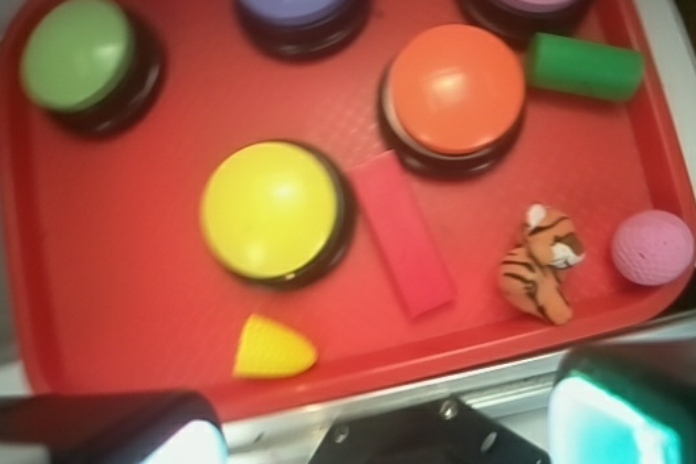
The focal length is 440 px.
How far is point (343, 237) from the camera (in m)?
0.241
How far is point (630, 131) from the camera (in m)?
0.263
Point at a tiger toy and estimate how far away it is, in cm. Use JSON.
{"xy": [534, 266], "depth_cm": 21.4}
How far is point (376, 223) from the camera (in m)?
0.244
